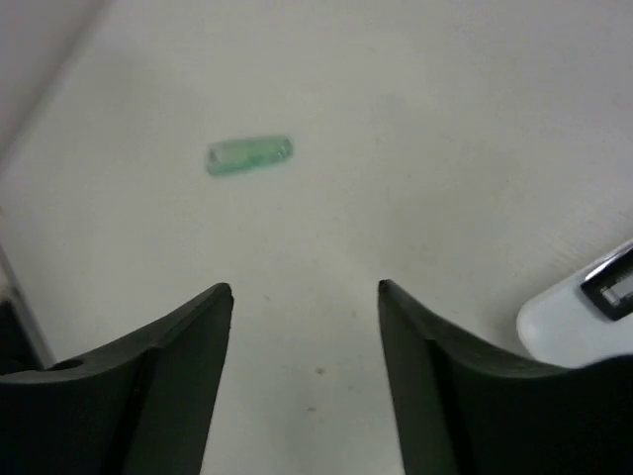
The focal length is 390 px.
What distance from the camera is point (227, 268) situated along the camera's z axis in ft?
1.067

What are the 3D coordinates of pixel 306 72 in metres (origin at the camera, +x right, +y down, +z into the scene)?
(-0.011, -0.144, 0.336)

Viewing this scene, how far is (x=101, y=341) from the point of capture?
0.372 meters

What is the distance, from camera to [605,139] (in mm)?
227

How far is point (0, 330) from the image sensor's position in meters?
0.419

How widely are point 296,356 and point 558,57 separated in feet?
0.871

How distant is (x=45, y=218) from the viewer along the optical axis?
0.462 m

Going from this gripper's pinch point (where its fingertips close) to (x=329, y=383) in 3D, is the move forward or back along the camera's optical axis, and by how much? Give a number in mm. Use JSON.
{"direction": "forward", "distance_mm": 117}

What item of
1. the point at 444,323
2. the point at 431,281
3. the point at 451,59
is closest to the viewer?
the point at 444,323

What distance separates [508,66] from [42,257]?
504 mm

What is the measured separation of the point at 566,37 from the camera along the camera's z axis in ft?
0.818

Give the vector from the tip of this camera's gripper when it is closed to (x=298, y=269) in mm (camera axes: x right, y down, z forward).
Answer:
(-10, 3, 147)

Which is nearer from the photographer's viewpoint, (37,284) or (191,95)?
(191,95)

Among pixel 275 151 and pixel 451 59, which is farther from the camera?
pixel 275 151

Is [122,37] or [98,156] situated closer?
[98,156]

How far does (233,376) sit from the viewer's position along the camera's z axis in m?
0.299

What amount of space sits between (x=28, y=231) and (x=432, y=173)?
0.480 metres

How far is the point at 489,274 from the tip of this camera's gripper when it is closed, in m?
0.141

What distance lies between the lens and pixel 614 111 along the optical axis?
22.8 cm

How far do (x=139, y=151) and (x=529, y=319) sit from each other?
38.8cm

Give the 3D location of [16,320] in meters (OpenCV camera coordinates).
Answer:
(-0.333, 0.088, 0.425)

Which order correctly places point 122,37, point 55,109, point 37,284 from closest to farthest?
point 37,284 < point 122,37 < point 55,109

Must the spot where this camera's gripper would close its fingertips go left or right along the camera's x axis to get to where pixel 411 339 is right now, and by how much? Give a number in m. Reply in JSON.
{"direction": "right", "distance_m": 0.029}

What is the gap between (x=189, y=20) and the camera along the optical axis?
424 mm

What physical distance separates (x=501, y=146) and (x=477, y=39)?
0.086 metres

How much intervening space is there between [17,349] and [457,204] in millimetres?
459

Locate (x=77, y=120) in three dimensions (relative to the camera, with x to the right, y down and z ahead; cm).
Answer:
(-29.8, -14.9, 47.8)
